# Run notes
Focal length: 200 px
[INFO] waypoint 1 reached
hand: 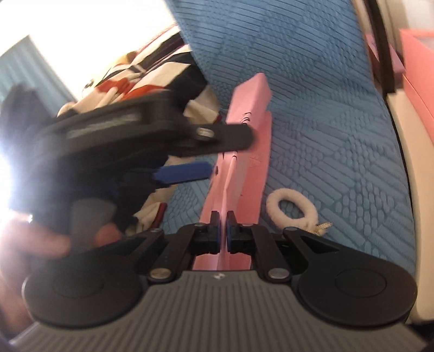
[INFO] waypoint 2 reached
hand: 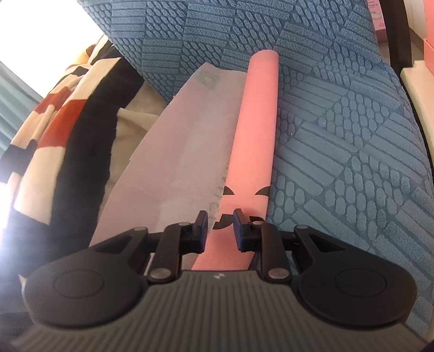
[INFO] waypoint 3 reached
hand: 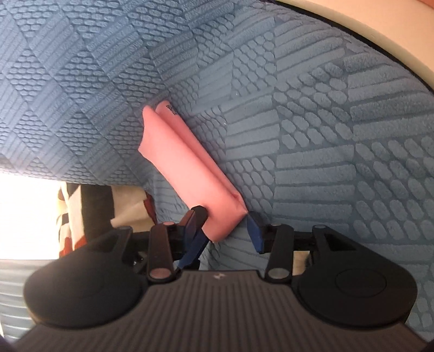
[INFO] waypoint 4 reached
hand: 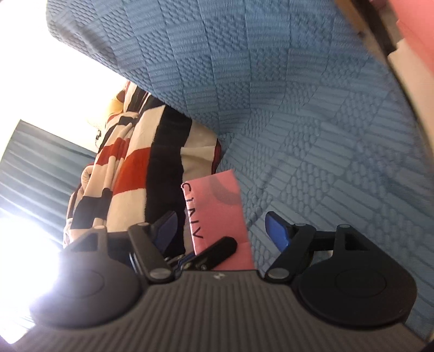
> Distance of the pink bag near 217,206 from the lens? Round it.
Roughly 17 cm
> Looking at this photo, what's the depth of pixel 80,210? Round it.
Roughly 41 cm
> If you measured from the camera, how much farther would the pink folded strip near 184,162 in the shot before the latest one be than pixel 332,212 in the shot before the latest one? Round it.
Roughly 9 cm
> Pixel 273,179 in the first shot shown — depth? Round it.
Roughly 27 cm
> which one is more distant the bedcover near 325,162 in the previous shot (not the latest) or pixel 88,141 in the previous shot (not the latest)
Pixel 88,141 in the previous shot (not the latest)
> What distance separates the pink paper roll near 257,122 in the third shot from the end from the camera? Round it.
Roughly 18 cm
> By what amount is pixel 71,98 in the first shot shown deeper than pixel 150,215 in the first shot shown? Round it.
Roughly 155 cm
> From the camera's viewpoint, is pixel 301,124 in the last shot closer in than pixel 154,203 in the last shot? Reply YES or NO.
YES
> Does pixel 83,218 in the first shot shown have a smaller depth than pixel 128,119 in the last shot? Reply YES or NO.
YES
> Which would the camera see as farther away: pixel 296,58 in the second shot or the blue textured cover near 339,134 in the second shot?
Pixel 296,58 in the second shot
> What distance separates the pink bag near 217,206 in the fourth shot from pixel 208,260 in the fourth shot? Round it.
Roughly 5 cm
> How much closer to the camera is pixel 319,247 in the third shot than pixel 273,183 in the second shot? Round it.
11 cm
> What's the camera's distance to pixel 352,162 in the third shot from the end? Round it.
Roughly 14 cm
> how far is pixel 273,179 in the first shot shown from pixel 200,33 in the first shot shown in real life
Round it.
Roughly 32 cm
